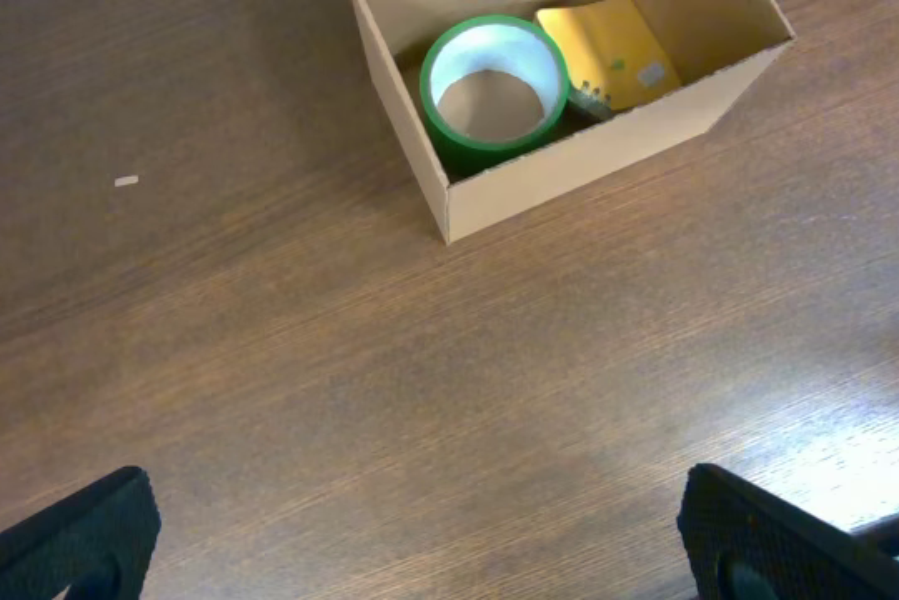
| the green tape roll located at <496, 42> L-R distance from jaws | right by 4.5 cm |
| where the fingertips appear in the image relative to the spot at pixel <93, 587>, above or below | above |
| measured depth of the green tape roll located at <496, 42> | 35.0 cm |
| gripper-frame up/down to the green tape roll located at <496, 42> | up by 6.9 cm |
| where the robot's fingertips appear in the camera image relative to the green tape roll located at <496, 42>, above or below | below |
